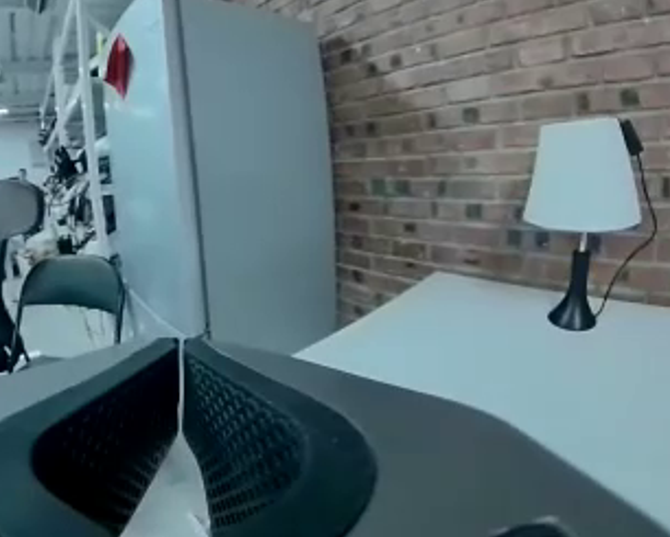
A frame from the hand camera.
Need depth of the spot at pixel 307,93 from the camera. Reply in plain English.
The distance from the camera to the spot at pixel 307,93 is 34.0 inches.
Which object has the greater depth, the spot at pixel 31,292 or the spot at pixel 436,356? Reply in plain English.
Given the spot at pixel 31,292 and the spot at pixel 436,356, the farther one from the lens is the spot at pixel 31,292.
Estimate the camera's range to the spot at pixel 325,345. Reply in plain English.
The range from the camera to the spot at pixel 325,345 is 25.1 inches.
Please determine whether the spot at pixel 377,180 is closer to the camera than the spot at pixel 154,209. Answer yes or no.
No
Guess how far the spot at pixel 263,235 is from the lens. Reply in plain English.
The spot at pixel 263,235 is at a depth of 32.7 inches.
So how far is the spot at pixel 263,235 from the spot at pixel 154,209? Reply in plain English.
The real-world distance between the spot at pixel 263,235 and the spot at pixel 154,209 is approximately 11.2 inches.
